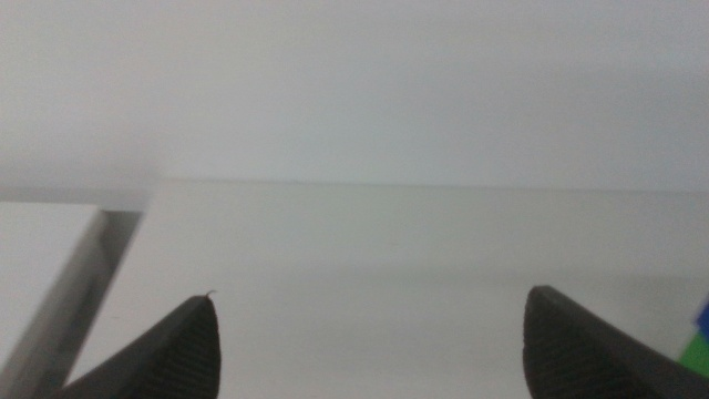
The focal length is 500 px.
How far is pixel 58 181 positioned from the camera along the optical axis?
0.653 m

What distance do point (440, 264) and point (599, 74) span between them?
11.96 inches

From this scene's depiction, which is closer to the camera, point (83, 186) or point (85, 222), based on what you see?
point (85, 222)

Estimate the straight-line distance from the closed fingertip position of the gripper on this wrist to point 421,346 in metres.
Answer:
0.364

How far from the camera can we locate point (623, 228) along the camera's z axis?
24.37 inches

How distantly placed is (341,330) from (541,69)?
38.6 cm

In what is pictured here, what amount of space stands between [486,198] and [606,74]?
0.205 m

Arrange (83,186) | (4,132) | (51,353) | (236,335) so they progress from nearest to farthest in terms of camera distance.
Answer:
(236,335)
(51,353)
(4,132)
(83,186)

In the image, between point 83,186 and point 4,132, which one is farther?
point 83,186

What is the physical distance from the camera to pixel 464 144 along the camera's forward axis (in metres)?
0.658

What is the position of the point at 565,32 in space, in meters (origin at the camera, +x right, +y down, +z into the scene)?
(0.234, -0.193, 0.575)

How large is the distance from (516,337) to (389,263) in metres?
0.152

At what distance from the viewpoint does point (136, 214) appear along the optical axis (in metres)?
0.669

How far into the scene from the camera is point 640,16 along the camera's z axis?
0.566 metres

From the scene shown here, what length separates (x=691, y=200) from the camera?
671 millimetres

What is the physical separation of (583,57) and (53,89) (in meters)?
0.617

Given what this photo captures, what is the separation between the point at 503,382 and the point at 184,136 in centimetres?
45.7

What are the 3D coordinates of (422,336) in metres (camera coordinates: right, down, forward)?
(0.059, 0.127, 0.474)

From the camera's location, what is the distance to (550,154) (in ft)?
2.206

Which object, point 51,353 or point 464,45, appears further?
point 464,45

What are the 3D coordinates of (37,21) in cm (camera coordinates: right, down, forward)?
(-34.3, -19.2, 53.3)

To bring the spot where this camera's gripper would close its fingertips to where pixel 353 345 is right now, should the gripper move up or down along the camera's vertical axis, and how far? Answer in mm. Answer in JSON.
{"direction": "down", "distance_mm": 103}

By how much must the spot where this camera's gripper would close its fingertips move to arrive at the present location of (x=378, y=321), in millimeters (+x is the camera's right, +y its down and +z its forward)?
(14, 87, 366)

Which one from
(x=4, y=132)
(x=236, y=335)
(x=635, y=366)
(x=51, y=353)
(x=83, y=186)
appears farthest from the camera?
(x=83, y=186)

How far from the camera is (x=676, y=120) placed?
0.648 m

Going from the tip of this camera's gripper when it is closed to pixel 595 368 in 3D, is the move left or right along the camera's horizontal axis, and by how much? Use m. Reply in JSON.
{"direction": "right", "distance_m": 0.037}

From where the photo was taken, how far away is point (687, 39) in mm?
584
